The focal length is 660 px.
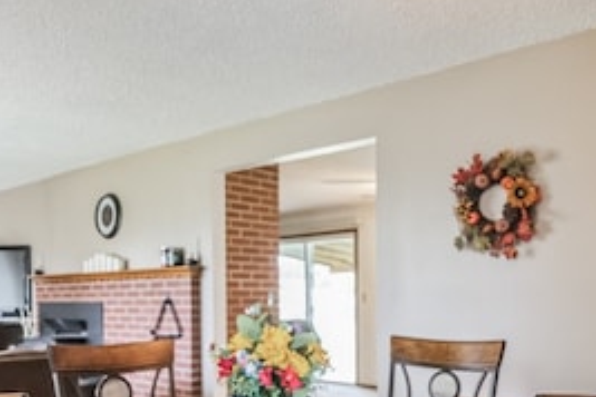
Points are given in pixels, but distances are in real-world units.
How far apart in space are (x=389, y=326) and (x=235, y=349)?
6.82ft

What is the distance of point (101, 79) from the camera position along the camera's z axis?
12.0 ft

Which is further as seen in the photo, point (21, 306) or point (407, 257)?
point (21, 306)

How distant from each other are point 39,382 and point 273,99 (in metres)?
2.15

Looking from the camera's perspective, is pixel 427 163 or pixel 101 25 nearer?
pixel 101 25

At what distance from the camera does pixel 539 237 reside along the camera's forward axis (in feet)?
10.1

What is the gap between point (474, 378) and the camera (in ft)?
10.5

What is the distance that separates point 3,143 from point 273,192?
2111mm

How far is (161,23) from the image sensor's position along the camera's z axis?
292 cm

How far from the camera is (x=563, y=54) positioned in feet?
10.2

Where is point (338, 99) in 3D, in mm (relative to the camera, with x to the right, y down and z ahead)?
(242, -571, 4054)

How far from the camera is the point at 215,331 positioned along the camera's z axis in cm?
470

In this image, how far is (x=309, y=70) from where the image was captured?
3.55 metres

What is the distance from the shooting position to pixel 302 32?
3036 mm

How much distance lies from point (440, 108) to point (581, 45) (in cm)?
74

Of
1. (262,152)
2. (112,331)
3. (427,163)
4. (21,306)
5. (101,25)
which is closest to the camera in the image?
(101,25)

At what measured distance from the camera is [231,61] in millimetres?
3391

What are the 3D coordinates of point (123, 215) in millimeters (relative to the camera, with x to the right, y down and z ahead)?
(-1483, 167, 5657)

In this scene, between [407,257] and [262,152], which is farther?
[262,152]

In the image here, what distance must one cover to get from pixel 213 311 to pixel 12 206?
3625 mm

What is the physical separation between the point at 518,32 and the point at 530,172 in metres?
0.63

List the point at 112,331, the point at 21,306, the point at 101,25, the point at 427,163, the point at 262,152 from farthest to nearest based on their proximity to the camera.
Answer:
the point at 21,306 > the point at 112,331 > the point at 262,152 > the point at 427,163 > the point at 101,25

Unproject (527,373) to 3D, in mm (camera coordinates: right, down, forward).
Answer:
(1098, 840, 3040)
